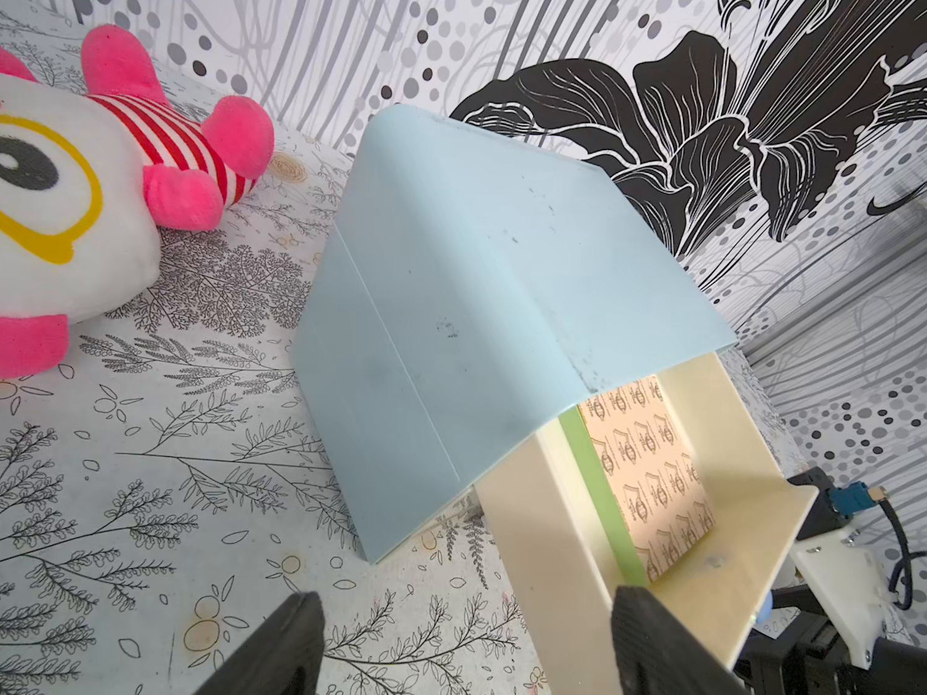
Question: where's the pink plush toy at column 210, row 157 from the tool tip, lateral vertical and depth
Report lengths in centimetres. Reply in plain English.
Answer: Approximately 15.1 cm to the left, 8.3 cm up and 21.5 cm forward.

